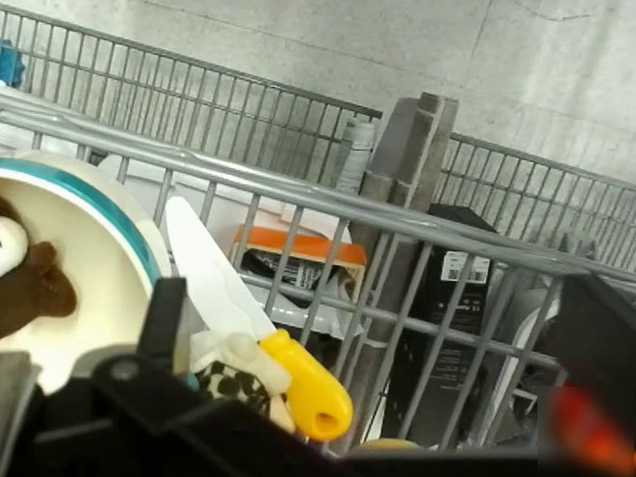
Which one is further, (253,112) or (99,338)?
(253,112)

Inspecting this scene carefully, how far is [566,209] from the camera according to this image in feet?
3.200

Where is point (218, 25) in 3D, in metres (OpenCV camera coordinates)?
(-0.144, -0.309, 0.977)

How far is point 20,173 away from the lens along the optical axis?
234 mm

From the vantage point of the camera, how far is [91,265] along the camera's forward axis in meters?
0.298

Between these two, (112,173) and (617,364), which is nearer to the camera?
(617,364)

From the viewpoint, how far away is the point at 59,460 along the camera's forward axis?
10.9cm

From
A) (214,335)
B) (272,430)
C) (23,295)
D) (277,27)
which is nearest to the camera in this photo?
(272,430)

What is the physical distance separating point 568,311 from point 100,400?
0.108 metres

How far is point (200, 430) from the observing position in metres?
0.091

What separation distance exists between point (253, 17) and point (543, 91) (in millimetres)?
436

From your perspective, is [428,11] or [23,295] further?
[428,11]

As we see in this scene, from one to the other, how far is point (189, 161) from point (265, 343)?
89 millimetres

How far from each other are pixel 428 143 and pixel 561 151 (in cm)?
31.2

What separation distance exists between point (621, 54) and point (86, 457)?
3.505 ft

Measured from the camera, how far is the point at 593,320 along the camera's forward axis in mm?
151

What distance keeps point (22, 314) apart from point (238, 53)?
2.529ft

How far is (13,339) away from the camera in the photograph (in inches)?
12.21

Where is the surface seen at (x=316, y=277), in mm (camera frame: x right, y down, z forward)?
(-3, 41, 715)

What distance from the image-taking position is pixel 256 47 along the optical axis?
98.9cm

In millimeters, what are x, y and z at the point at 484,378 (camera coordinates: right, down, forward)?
(208, 177, 886)

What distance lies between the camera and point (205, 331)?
1.025 ft

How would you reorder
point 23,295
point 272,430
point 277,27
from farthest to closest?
point 277,27 → point 23,295 → point 272,430
